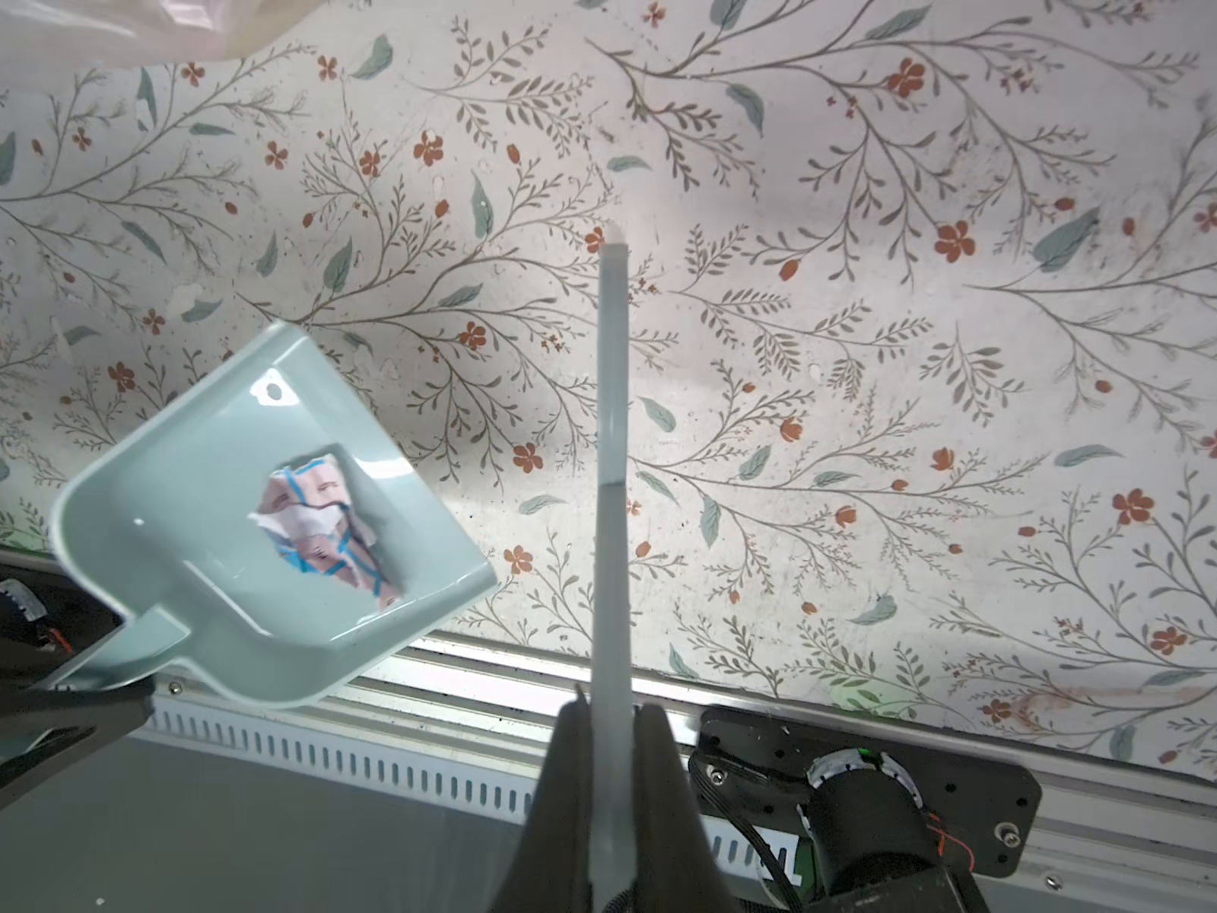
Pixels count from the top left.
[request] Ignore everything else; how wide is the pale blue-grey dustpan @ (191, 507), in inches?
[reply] around 6.0 inches
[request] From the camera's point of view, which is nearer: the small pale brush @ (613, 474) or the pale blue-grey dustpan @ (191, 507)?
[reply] the small pale brush
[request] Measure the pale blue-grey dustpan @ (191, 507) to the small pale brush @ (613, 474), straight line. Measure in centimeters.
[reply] around 18.1 centimeters
